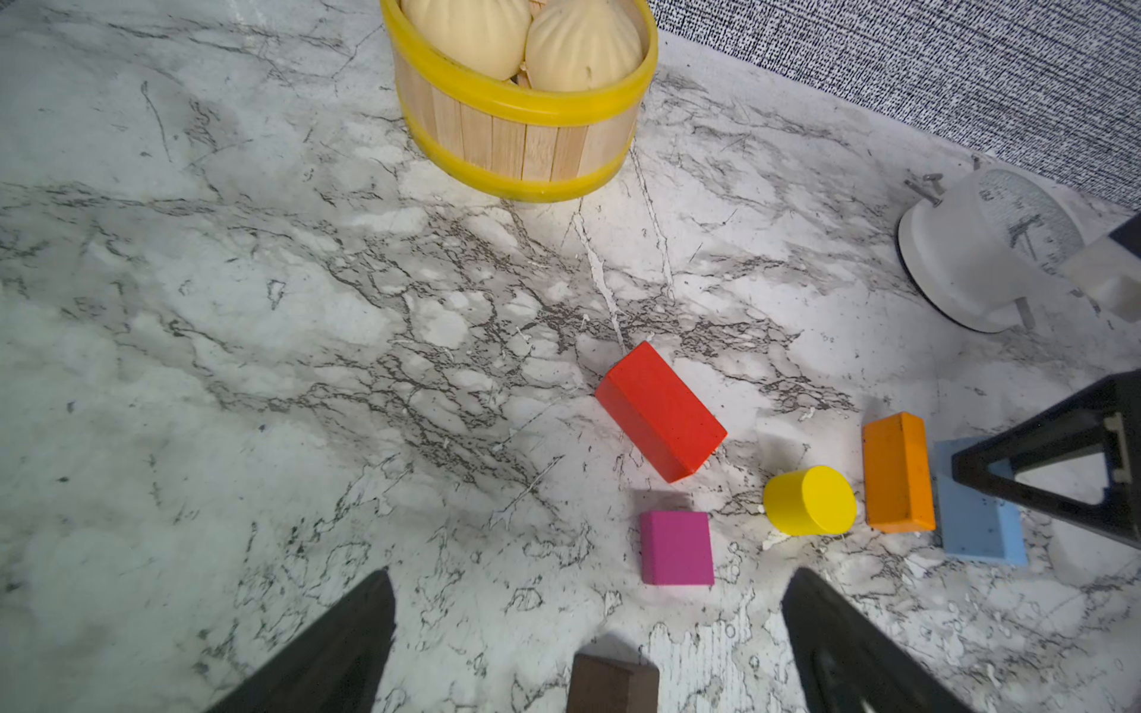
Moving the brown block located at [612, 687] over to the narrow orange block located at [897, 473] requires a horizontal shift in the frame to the right.
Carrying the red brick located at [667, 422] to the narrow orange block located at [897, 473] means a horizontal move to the right in the frame.
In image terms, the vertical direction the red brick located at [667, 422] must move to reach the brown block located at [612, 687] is down.
